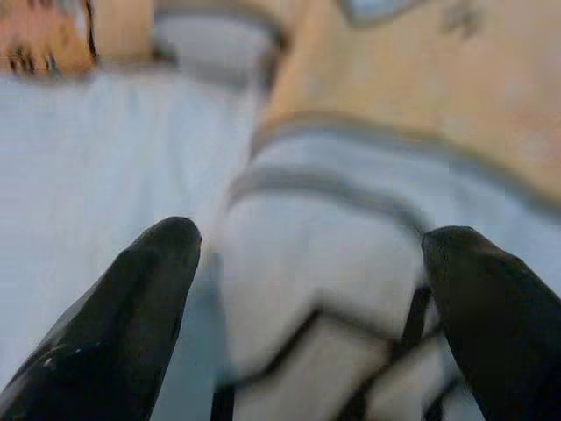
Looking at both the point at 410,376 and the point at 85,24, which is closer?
the point at 410,376

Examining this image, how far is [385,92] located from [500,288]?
0.09m

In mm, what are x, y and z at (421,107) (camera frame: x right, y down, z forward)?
(52, -39, 136)

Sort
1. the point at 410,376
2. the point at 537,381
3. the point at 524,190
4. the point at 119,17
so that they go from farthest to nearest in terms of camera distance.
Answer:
the point at 119,17
the point at 524,190
the point at 410,376
the point at 537,381

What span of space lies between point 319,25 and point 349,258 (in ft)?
0.38

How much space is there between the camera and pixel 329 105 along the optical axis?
0.14m

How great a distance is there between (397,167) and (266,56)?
9.7cm

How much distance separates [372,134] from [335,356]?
3.02 inches

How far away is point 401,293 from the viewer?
0.10 m

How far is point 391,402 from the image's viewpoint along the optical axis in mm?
90

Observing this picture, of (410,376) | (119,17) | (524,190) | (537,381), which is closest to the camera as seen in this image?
(537,381)

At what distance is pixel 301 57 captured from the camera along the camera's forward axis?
15.7 centimetres

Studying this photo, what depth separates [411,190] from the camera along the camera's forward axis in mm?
118

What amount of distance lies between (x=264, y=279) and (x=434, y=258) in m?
0.05

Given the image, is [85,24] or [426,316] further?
[85,24]

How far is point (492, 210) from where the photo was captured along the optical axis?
0.12 m

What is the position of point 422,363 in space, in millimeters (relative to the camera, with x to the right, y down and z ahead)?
(36, 39, 93)

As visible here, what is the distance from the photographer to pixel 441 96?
0.452ft

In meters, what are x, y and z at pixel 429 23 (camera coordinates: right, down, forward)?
(0.063, -0.082, 0.156)

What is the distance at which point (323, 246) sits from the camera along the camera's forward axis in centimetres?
10.6

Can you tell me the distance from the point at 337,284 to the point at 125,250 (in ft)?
0.18

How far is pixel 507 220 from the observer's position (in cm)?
11.6

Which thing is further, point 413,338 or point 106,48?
point 106,48
